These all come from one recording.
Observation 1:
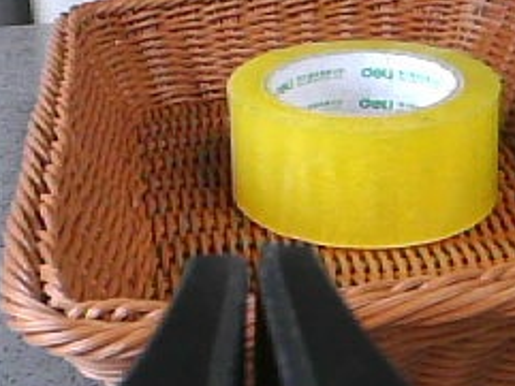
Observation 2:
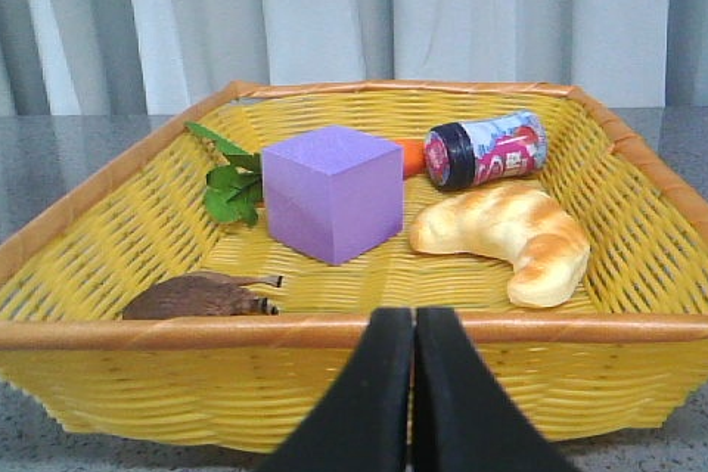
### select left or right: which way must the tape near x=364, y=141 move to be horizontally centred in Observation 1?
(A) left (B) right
A

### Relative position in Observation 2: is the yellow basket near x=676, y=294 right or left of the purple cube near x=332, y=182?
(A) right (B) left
A

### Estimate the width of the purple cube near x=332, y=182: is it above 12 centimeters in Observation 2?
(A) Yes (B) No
B

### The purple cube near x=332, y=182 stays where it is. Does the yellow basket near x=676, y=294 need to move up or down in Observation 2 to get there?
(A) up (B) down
A

